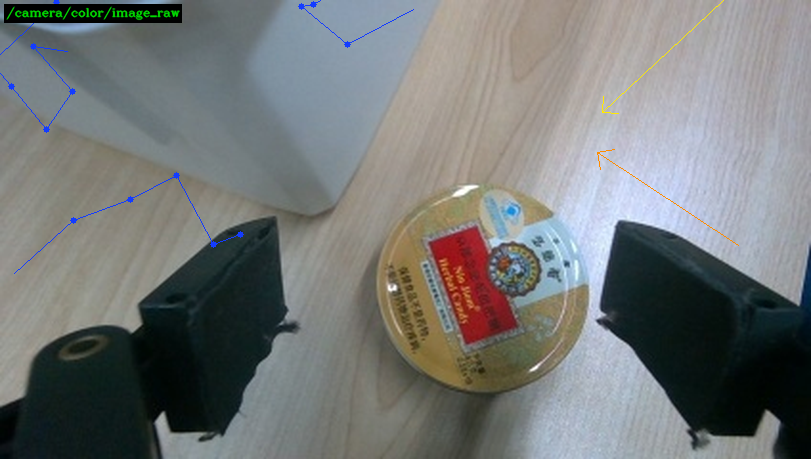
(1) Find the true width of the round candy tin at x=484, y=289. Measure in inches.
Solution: 2.6 in
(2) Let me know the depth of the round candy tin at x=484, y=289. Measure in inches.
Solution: 5.3 in
